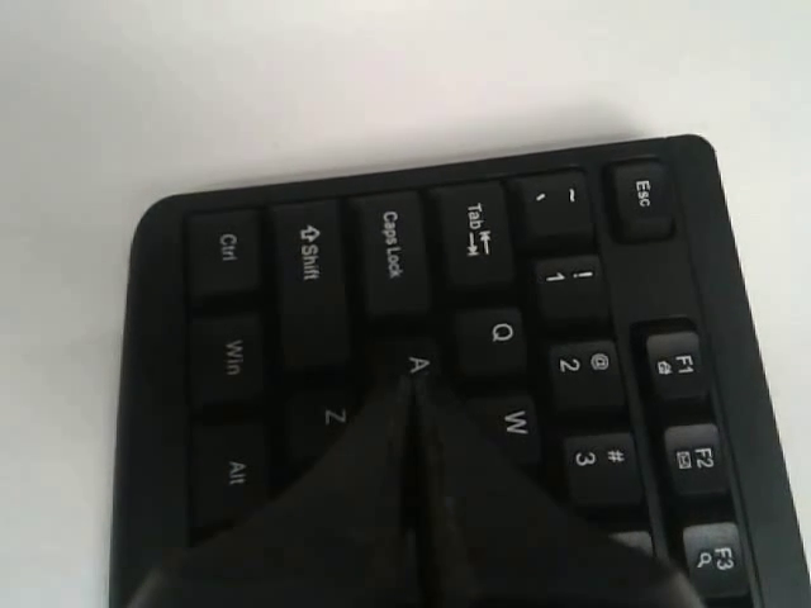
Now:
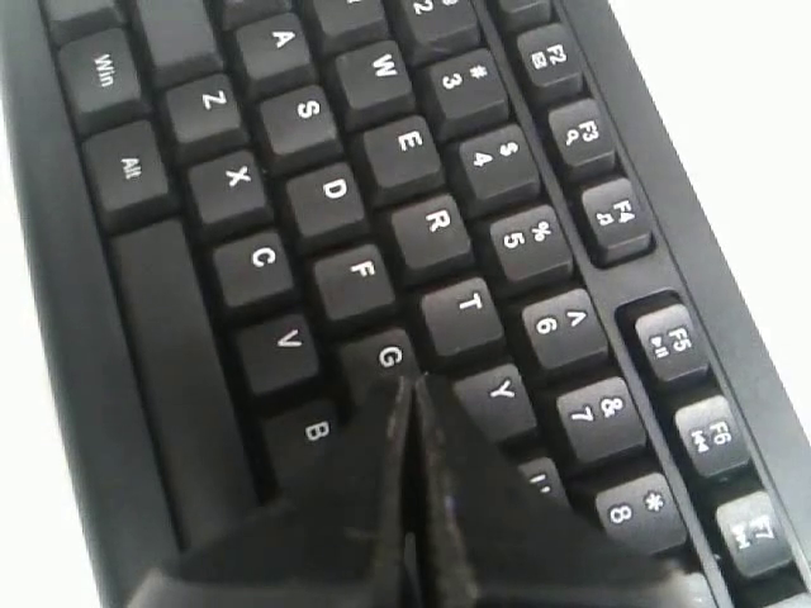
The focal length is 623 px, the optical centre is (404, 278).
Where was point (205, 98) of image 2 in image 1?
[326, 412]
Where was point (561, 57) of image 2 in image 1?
[709, 462]
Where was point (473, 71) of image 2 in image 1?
[610, 453]
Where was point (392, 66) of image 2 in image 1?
[524, 424]
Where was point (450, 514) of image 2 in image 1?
on the gripper
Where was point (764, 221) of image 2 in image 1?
out of view
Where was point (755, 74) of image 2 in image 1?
out of view
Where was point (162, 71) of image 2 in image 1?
[290, 372]
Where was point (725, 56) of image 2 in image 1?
out of view
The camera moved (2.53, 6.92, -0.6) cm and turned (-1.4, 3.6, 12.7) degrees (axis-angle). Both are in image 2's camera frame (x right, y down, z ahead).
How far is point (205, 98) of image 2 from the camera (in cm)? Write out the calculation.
In image 1: (326, 412)
Lens distortion: small
Without the rotation = (326, 412) rotated by (1.4, -3.6, -12.7) degrees = (317, 416)
Parallax in y = 416 − 98 = 318 px
Pixels from centre = 416 − 278 = 138 px
Depth = (focal length × move down − pixels from centre × move ahead) / parallax = (623 × 6.92 − 138 × (-0.6)) / 318 = (4311.16 − (-82.8)) / 318 = 4393.96 / 318 = 13.8 cm
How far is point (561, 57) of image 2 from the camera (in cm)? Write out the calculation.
In image 1: (709, 462)
Lens distortion: small
Without the rotation = (709, 462) rotated by (1.4, -3.6, -12.7) degrees = (690, 376)
Parallax in y = 376 − 57 = 319 px
Pixels from centre = 376 − 278 = 98 px
Depth = (focal length × move down − pixels from centre × move ahead) / parallax = (623 × 6.92 − 98 × (-0.6)) / 319 = (4311.16 − (-58.8)) / 319 = 4369.96 / 319 = 13.7 cm
